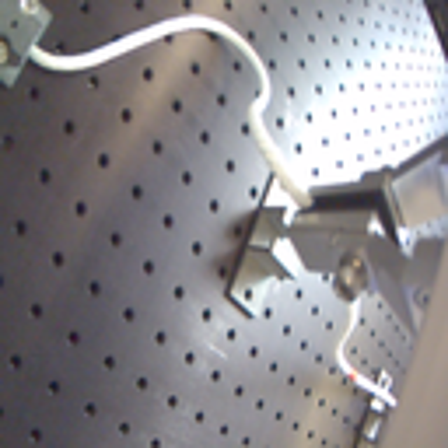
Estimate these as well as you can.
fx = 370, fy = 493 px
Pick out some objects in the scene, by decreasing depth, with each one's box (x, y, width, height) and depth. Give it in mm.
- white cable: [32, 14, 280, 192]; 215 mm
- metal plate: [0, 0, 448, 448]; 203 mm

